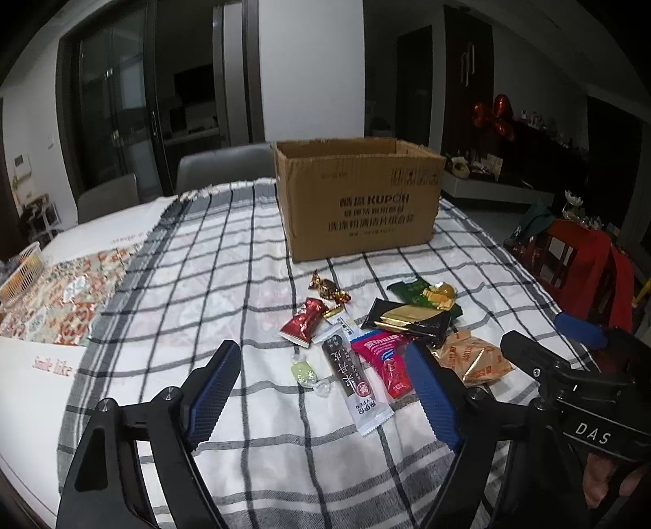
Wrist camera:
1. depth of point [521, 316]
around 10.2in
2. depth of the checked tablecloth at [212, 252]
around 15.5in
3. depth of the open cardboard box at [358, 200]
around 12.4in
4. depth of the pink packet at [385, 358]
around 8.2in
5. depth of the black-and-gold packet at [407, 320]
around 9.5in
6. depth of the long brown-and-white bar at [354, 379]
around 8.0in
